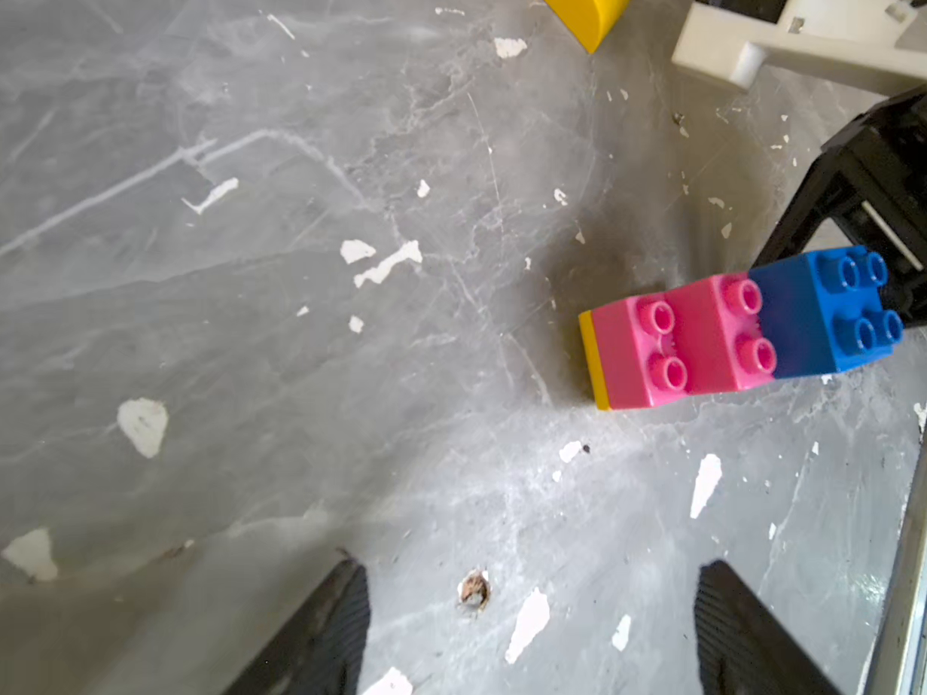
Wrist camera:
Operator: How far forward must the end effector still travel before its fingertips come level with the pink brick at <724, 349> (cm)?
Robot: 5.9 cm ahead.
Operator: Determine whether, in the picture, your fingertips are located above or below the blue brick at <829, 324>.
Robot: In the picture, the fingertips are below the blue brick at <829, 324>.
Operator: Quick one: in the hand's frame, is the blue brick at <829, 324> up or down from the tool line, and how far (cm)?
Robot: Move 2.3 cm up.
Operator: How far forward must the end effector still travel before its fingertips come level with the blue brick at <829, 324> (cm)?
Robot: 5.5 cm ahead.
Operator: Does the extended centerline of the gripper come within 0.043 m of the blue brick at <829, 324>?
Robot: No
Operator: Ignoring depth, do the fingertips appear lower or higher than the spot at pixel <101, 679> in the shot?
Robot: In the shot, the fingertips appear higher than the spot at pixel <101, 679>.
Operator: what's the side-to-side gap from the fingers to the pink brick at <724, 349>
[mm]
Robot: 56 mm right, approximately.
